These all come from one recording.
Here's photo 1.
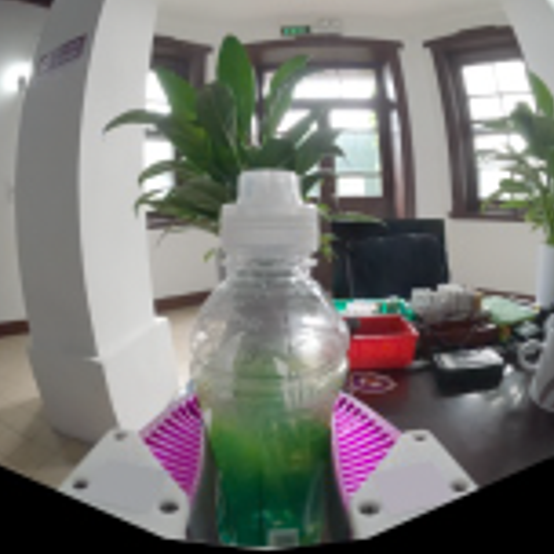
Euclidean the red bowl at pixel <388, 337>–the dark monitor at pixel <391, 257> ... 633 mm.
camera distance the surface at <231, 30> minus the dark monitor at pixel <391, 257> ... 1992 mm.
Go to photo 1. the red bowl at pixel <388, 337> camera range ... 407 mm.
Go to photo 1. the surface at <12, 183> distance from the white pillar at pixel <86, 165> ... 2202 mm.
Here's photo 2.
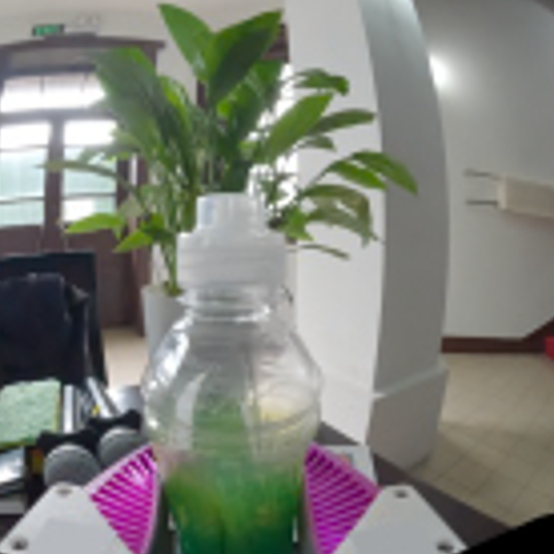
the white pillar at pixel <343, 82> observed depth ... 494 mm.
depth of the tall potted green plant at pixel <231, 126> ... 453 mm.
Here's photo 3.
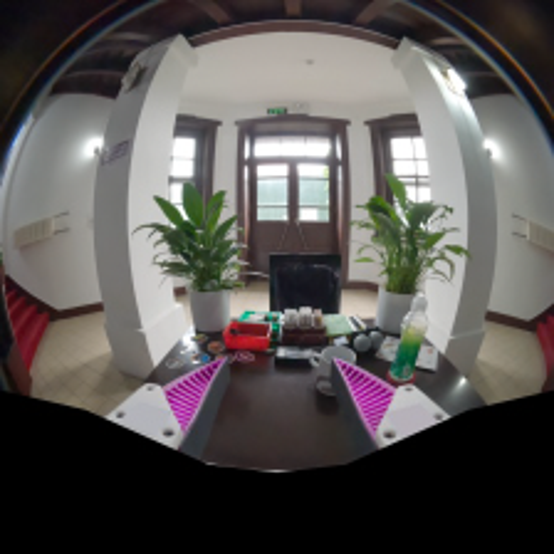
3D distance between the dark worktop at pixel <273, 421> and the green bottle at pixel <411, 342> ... 326 mm.
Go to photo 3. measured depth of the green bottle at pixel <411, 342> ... 384 mm.
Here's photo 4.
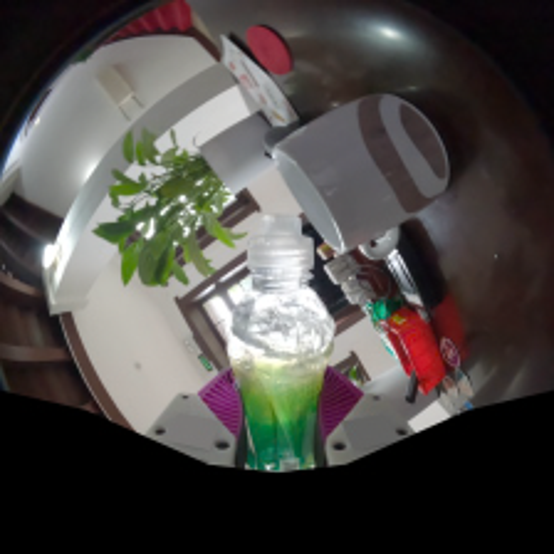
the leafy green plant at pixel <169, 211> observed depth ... 472 mm.
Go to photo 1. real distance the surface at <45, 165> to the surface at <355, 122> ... 3447 mm.
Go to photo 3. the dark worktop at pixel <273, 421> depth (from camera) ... 334 mm.
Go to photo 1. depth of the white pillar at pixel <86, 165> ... 918 mm.
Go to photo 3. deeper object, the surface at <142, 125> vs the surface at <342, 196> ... The surface at <342, 196>.
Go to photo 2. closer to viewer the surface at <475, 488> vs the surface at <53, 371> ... The surface at <53, 371>.
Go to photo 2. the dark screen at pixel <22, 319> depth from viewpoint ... 658 mm.
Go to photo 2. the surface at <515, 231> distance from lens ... 2439 mm.
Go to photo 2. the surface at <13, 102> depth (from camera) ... 2478 mm.
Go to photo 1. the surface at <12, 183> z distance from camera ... 2092 mm.
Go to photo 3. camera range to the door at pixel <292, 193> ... 3727 mm.
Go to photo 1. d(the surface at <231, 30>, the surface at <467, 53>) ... 2887 mm.
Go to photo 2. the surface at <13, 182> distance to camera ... 2669 mm.
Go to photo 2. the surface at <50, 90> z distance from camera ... 2671 mm.
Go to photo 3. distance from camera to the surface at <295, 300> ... 1213 mm.
